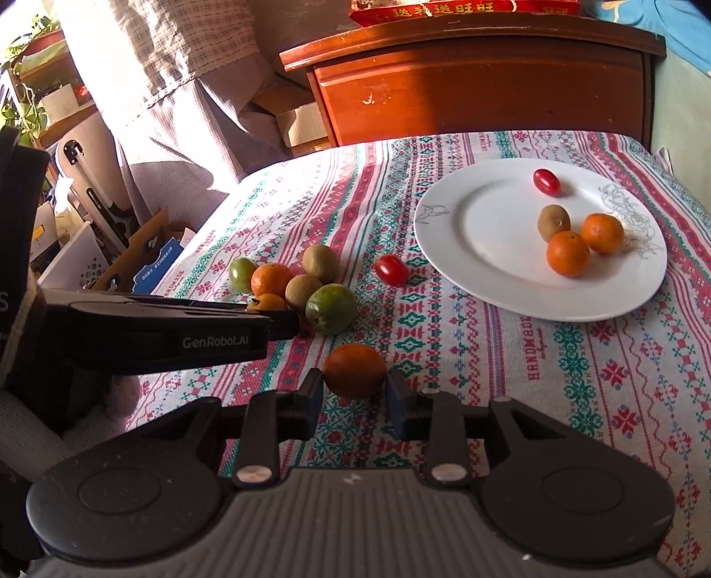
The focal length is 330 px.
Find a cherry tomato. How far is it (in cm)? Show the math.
Pixel: (391, 270)
Opposite edges: (378, 257), (404, 283)
Size in the image = √((404 − 378)² + (283 − 257)²) = 37 px
True size ≈ 2.6 cm
Distance from the camera = focal length × true size / size in the image = 330 × 2.6 / 37 = 23.2 cm
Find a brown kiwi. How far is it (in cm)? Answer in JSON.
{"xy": [554, 219], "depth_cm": 19.2}
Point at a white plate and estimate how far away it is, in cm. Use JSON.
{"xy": [477, 217], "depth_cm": 24.7}
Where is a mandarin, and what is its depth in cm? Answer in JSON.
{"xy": [566, 251], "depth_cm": 16.8}
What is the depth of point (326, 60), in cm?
33.2
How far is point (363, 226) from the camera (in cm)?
28.2
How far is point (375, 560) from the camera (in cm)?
3.7
